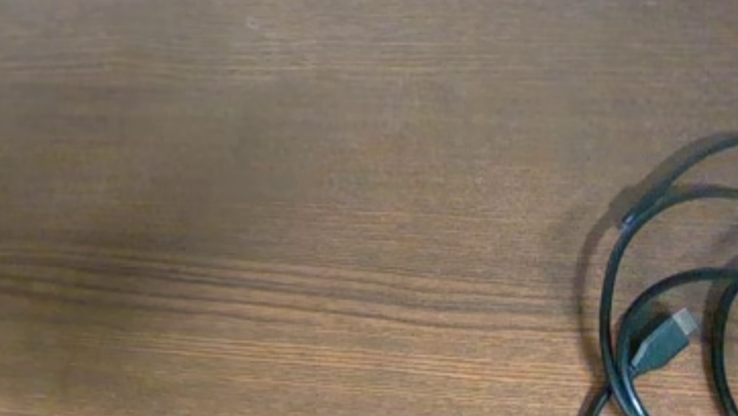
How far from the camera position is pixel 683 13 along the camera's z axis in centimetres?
47.1

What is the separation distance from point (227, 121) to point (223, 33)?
0.262 feet

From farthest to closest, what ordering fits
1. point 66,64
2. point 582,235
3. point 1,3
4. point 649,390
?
point 1,3
point 66,64
point 582,235
point 649,390

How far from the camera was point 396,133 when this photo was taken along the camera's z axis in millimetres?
434

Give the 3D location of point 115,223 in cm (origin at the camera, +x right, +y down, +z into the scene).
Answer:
(-16.3, 1.0, 41.1)

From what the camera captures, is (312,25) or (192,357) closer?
(192,357)

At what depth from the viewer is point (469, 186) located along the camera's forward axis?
16.29 inches

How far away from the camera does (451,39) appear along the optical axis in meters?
0.470

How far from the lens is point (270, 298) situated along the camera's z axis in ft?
1.257

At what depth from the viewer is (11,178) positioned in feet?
1.416

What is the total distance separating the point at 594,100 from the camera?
17.31 inches

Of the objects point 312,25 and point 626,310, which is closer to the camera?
point 626,310

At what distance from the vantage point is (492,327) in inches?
14.60

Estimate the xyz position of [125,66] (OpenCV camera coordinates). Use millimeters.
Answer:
(-178, -103, 473)

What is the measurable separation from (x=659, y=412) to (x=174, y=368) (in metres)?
0.260

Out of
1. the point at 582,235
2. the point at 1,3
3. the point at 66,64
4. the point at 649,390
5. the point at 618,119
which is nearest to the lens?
the point at 649,390

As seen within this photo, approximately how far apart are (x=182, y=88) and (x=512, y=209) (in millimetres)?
239

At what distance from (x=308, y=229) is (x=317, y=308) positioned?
52 millimetres

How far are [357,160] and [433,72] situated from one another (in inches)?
3.33

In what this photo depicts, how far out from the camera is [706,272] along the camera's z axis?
37.7 centimetres

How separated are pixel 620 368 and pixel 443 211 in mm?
131

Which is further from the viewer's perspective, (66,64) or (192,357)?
(66,64)

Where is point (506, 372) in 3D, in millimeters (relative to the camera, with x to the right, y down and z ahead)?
(73, 88, 359)
